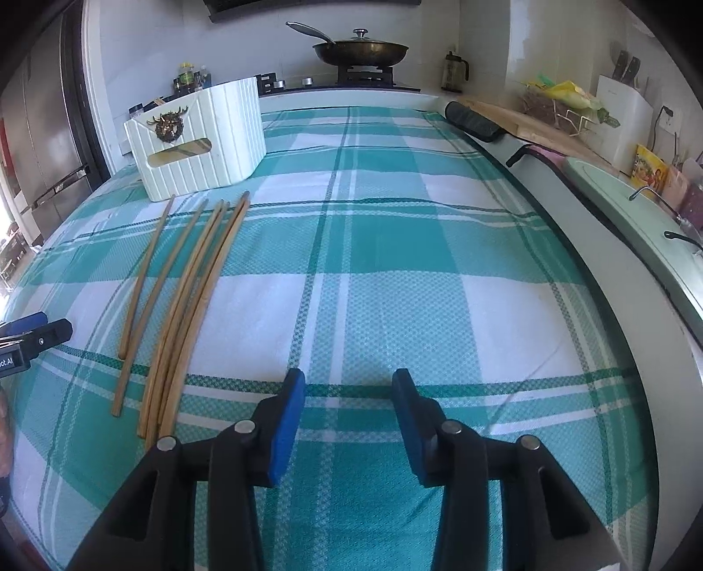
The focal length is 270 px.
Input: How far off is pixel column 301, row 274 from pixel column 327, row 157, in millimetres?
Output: 217 mm
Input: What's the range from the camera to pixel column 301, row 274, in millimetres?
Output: 173 mm
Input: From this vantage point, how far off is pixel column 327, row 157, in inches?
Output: 12.2 in
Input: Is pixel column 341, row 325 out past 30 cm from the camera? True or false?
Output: false
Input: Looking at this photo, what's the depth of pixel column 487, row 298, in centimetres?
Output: 15.4 cm
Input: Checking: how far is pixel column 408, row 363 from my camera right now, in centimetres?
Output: 13.0 cm
